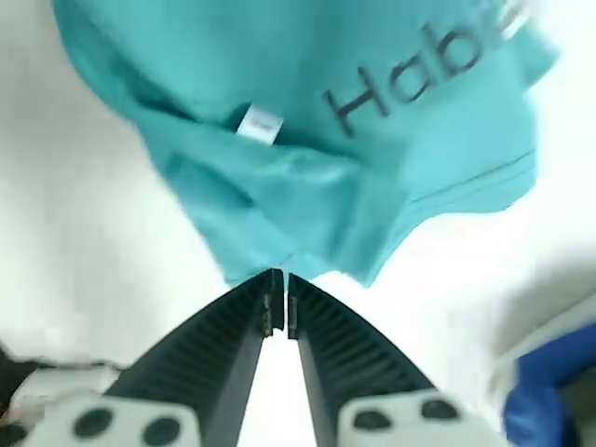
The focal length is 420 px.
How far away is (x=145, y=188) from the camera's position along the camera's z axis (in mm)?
192

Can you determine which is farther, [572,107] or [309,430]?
[309,430]

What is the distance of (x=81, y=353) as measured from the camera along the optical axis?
0.237 metres

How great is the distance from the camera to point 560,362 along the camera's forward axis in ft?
0.615

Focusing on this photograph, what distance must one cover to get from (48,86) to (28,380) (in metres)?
0.170

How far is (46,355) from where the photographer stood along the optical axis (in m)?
0.239

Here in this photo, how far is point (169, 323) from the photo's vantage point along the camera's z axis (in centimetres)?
22.6

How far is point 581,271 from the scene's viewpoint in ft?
0.655

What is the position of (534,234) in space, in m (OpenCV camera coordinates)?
(0.103, 0.005, 0.192)

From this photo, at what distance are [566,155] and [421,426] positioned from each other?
0.148 m

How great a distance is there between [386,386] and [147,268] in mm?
159

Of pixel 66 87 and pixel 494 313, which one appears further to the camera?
pixel 494 313

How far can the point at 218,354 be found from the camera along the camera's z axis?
0.094 meters

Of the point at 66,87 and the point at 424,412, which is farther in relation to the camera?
the point at 66,87

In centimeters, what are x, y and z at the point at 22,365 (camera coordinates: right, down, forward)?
(-16.4, 8.2, 24.2)

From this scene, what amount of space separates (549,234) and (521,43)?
89 mm

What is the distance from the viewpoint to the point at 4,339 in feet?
0.771
